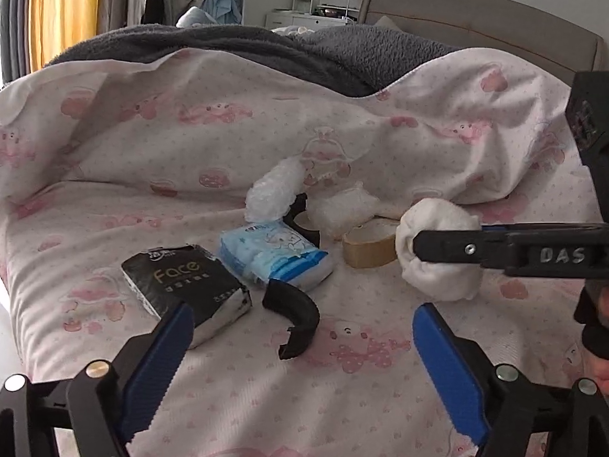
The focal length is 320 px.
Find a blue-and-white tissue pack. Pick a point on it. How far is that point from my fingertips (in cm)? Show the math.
Where the fingertips would meet: at (300, 302), depth ≈ 13.1 cm
Blue-and-white tissue pack: at (260, 252), depth ≈ 21.8 cm
Forward = object depth - fingertip depth = 21.8 - 13.1 = 8.7 cm
Right of the fingertips ≈ -2.7 cm
Down from the fingertips ≈ -1.2 cm
Total distance = √(forward² + right² + down²) = √(8.7² + (-2.7)² + (-1.2)²) = 9.2 cm
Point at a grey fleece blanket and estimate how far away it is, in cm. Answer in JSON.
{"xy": [354, 61], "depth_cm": 38.2}
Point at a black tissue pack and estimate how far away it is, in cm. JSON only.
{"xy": [164, 276], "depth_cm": 17.9}
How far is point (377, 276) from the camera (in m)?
0.236
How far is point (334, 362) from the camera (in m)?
0.165
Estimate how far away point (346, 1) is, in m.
1.994
